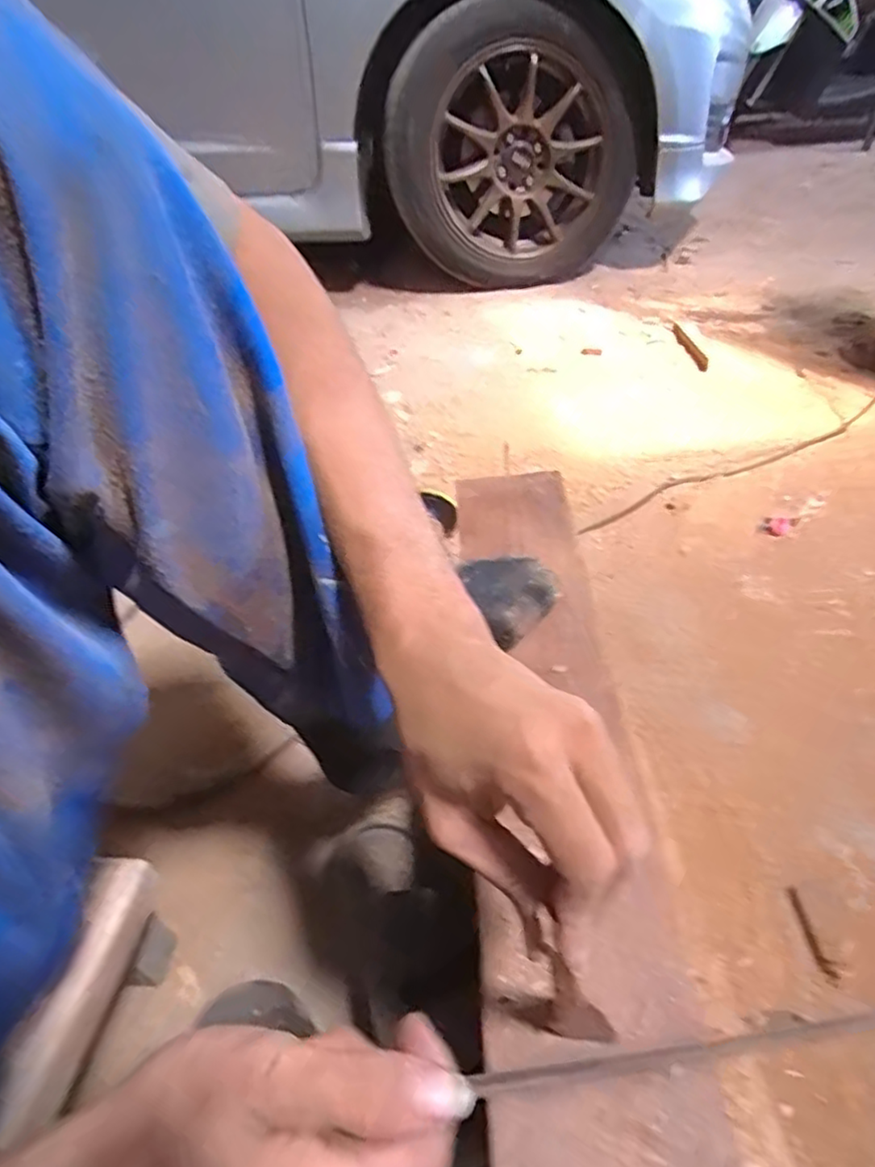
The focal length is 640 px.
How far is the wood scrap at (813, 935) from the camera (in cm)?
53.5
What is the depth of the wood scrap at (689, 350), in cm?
149.2
